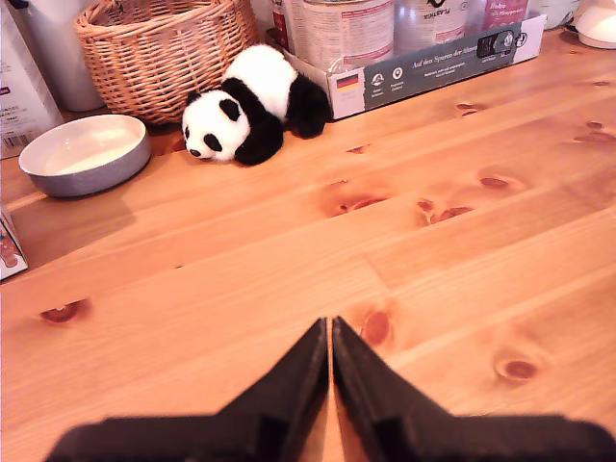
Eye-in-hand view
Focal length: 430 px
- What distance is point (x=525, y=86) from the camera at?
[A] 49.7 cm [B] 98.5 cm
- [A] 49.7 cm
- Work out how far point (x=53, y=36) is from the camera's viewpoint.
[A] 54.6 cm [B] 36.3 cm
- [A] 54.6 cm
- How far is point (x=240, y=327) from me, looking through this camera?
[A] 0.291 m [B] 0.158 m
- [A] 0.291 m
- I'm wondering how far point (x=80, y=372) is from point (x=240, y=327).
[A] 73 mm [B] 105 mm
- [B] 105 mm
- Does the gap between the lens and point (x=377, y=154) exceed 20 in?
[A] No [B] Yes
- [A] No
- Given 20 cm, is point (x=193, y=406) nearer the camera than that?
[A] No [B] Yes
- [A] No
